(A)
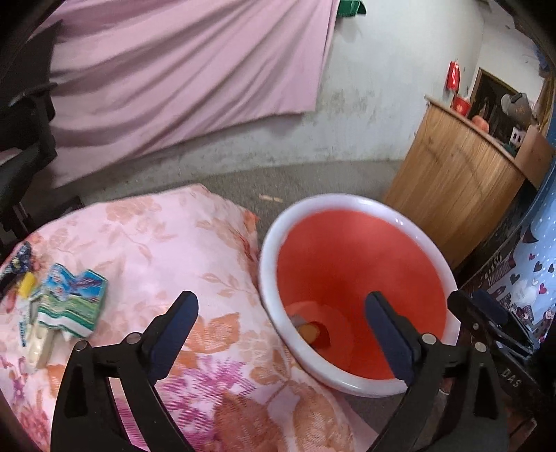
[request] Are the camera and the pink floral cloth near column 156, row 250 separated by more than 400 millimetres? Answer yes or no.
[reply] no
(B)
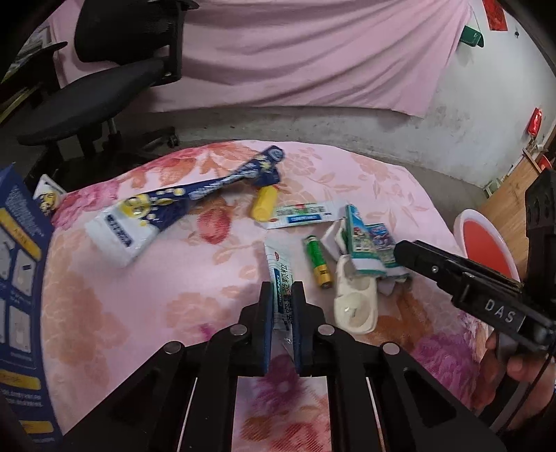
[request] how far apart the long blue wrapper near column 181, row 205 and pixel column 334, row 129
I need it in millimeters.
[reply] 1122 millimetres
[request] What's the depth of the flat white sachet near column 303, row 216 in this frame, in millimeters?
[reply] 171 millimetres
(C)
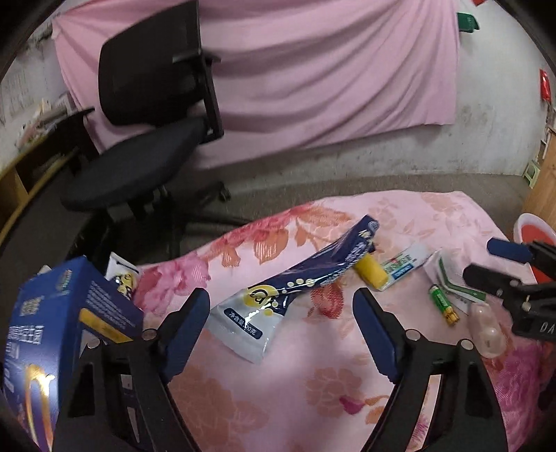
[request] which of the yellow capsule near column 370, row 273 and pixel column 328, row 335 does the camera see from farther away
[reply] the yellow capsule near column 370, row 273
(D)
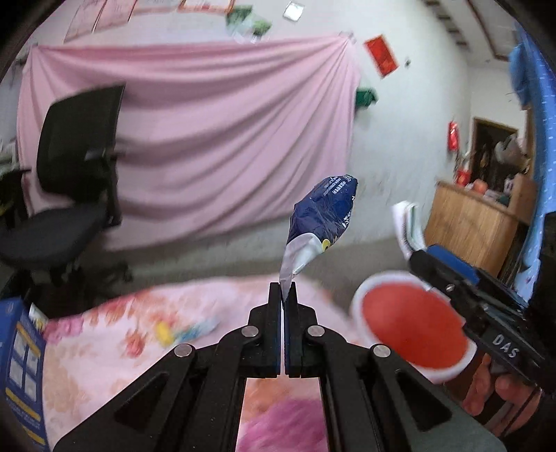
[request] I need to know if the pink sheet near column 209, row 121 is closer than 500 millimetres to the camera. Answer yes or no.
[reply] no
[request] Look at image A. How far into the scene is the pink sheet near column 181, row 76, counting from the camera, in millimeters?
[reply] 612 millimetres
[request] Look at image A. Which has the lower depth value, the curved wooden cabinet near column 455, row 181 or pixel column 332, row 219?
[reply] pixel column 332, row 219
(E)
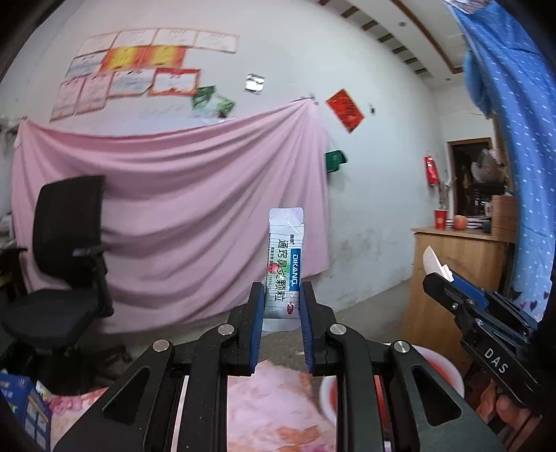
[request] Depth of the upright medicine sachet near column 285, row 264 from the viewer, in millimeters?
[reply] 123 millimetres
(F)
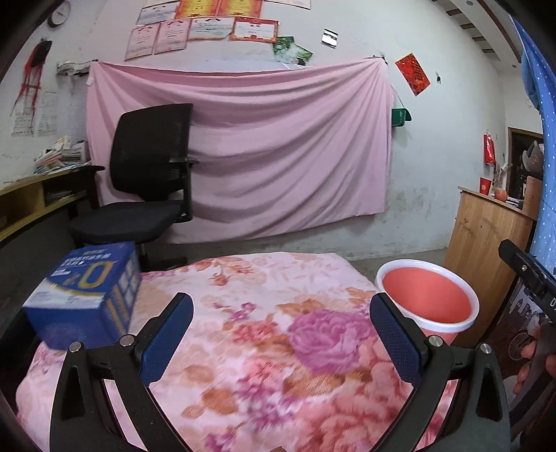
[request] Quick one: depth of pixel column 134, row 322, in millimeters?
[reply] 224 millimetres
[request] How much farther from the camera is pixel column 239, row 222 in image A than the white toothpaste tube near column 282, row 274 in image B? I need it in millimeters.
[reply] 174 millimetres
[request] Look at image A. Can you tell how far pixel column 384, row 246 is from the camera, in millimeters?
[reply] 327 millimetres
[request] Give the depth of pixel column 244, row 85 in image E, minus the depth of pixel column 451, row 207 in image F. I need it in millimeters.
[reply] -616 millimetres
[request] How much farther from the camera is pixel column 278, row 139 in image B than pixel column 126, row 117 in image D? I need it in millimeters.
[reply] 424 millimetres
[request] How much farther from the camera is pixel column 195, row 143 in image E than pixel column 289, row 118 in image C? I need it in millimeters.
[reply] 146 millimetres
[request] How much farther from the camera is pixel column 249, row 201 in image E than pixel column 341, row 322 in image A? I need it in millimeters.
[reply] 626 millimetres
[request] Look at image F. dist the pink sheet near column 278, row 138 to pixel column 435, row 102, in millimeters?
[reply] 1529 millimetres
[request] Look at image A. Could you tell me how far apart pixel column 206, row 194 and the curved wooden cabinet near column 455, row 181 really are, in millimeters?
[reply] 690 millimetres
